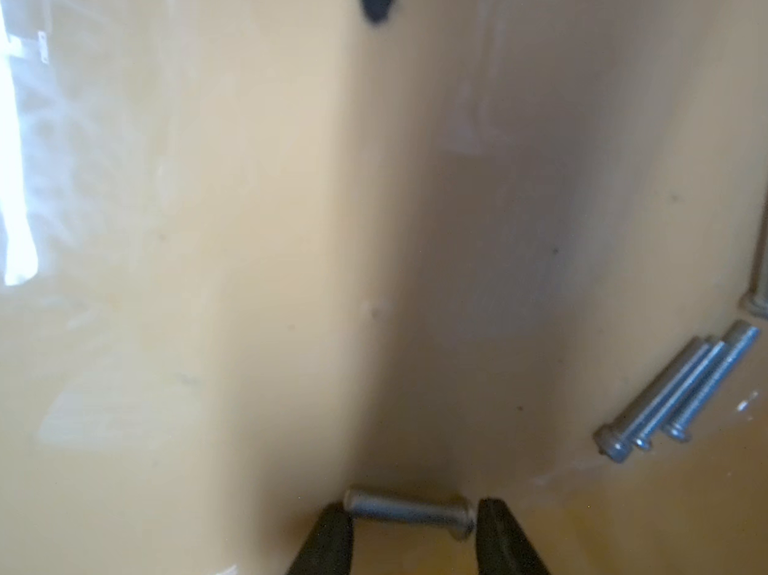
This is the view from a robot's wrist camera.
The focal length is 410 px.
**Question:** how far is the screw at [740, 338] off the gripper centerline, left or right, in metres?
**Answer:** 0.08 metres to the right

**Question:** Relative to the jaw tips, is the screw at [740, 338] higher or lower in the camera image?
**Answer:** higher

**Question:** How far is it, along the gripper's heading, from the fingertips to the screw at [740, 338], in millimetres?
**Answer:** 18 millimetres

